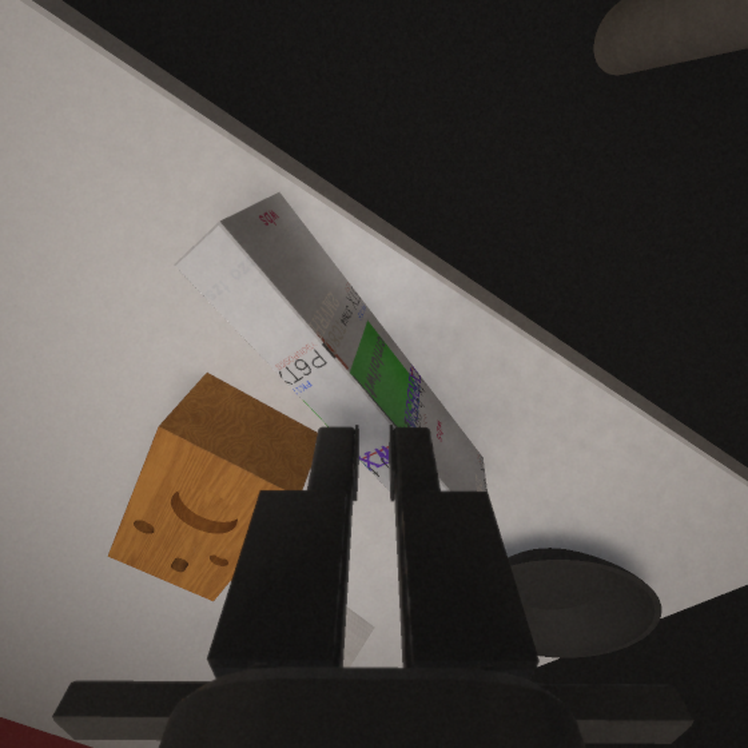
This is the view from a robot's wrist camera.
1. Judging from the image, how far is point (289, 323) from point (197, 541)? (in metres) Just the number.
0.180
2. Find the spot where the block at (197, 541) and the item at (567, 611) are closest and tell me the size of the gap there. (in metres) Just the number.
0.143
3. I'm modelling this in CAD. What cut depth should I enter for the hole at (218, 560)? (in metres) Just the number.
0.005
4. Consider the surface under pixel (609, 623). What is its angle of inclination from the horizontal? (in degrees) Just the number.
44
